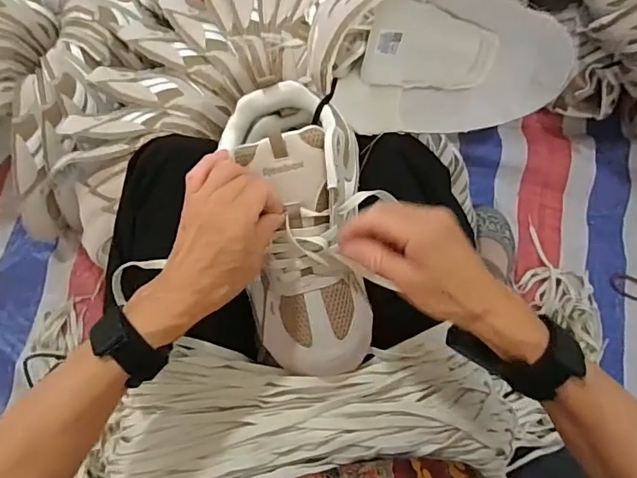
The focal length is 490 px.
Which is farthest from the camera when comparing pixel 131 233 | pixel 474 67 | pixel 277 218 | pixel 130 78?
pixel 130 78

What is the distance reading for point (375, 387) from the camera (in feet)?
1.346

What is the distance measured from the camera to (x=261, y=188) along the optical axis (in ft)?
1.202

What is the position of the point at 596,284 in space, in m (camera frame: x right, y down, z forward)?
(0.451, 0.074, 0.798)

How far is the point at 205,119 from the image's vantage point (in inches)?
23.16

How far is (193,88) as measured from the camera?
0.598 metres

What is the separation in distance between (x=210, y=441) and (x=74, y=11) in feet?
2.162

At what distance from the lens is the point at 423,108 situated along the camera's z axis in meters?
0.512

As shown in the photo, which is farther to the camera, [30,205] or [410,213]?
[30,205]

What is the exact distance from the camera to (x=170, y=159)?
1.449ft

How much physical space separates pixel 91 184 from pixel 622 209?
0.839 metres

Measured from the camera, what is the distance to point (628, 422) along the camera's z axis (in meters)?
0.307

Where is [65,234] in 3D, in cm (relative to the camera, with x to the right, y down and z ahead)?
(-39.5, -0.8, 74.9)

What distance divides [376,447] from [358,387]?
4.7cm

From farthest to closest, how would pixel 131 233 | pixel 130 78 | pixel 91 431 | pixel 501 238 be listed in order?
1. pixel 501 238
2. pixel 130 78
3. pixel 131 233
4. pixel 91 431

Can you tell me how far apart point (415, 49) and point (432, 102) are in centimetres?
5.8

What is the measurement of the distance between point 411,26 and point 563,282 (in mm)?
522

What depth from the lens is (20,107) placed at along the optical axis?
2.222ft

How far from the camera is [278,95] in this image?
16.85 inches

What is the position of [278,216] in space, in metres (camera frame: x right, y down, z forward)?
(-0.032, -0.018, 0.387)

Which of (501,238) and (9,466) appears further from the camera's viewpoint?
(501,238)

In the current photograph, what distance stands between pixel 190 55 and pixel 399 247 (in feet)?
1.382

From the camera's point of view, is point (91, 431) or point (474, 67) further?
point (474, 67)
